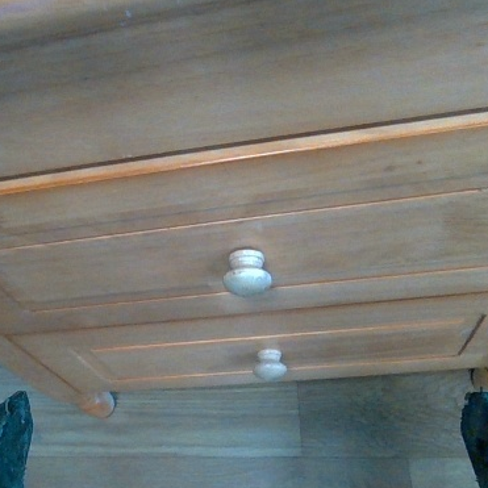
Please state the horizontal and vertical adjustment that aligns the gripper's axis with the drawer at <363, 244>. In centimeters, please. right: 7.6 centimeters / down: 4.2 centimeters
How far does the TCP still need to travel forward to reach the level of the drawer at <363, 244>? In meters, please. about 0.161 meters
